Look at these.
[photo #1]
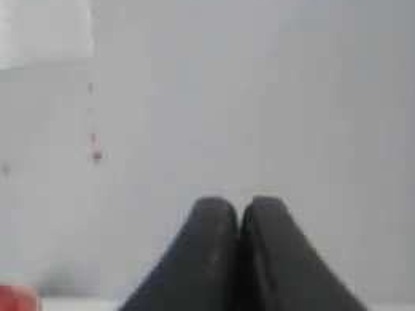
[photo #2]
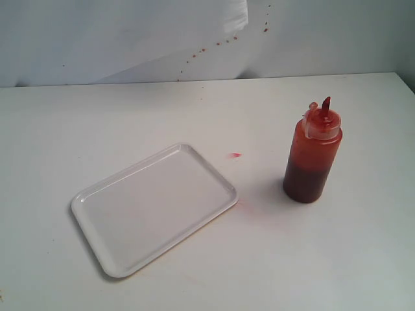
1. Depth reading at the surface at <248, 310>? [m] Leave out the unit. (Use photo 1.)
0.102
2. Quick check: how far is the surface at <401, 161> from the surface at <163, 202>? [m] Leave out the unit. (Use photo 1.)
0.223
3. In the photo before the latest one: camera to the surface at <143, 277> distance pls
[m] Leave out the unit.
0.763
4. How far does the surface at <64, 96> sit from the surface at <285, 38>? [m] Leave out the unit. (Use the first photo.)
0.205
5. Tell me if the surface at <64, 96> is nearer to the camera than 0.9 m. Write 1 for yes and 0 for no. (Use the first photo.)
1
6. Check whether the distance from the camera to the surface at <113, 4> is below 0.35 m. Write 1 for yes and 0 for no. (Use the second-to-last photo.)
0
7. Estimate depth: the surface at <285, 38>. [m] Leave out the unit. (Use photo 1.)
0.679
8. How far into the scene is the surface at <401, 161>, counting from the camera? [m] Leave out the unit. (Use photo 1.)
0.713
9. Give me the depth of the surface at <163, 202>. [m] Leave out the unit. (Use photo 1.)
0.739
